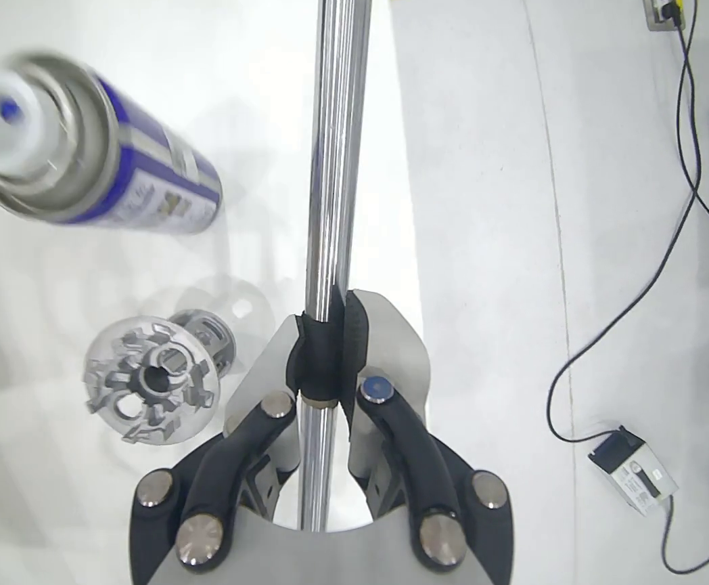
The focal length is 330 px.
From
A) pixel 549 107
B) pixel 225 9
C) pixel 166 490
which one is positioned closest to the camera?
pixel 166 490

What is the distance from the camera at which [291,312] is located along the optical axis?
18.7cm

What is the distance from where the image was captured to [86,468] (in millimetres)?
191

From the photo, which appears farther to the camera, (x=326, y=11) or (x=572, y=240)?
(x=572, y=240)

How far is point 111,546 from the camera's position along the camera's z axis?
7.97 inches

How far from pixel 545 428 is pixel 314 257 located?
926 millimetres

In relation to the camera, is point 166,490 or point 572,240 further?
point 572,240

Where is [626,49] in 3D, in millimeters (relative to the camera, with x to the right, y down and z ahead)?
(623, -554, 736)

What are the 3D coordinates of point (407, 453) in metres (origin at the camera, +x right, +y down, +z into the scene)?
(0.011, 0.035, 0.069)

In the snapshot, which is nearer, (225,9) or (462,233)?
(225,9)

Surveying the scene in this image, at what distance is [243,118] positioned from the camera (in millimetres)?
168

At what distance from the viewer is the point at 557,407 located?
81.5 cm

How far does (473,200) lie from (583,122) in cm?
31.1

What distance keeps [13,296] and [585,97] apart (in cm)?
100.9

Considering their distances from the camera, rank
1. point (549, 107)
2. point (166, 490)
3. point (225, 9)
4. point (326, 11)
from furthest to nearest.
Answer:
point (549, 107) > point (225, 9) > point (326, 11) > point (166, 490)

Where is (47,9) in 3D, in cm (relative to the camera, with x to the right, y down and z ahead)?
(-15.8, -14.8, 14.8)

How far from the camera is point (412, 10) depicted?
27.34 inches

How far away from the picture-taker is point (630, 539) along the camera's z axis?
2.929 ft

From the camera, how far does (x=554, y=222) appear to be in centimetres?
76.1

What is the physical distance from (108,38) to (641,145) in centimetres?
101.6

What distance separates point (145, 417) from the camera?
5.35 inches

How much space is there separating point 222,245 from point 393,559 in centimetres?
16.2

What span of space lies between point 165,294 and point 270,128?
0.355 ft
